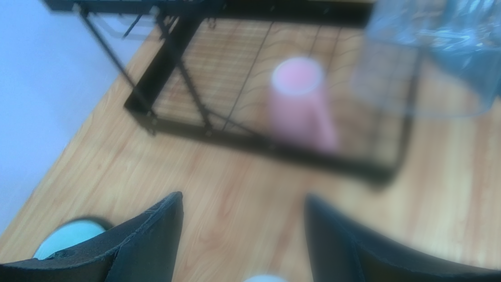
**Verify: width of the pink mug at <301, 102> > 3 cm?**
Yes

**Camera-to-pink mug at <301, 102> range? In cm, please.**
Approximately 33.1 cm

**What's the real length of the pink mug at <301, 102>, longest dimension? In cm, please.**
Approximately 11.2 cm

